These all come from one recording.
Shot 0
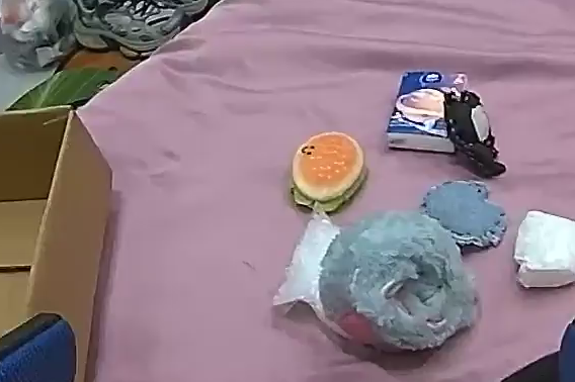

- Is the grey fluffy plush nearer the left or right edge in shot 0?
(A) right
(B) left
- A
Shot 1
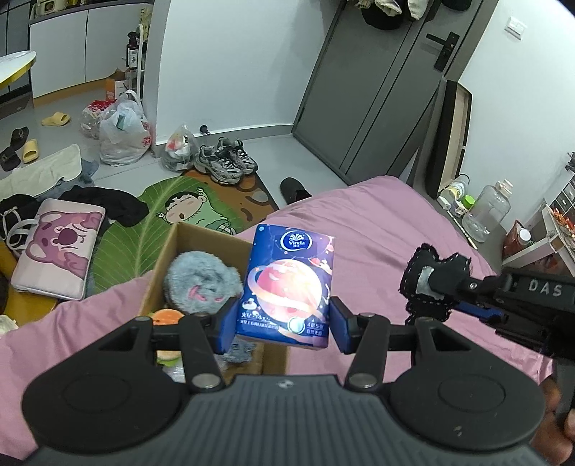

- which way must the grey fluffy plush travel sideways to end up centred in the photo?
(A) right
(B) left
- A
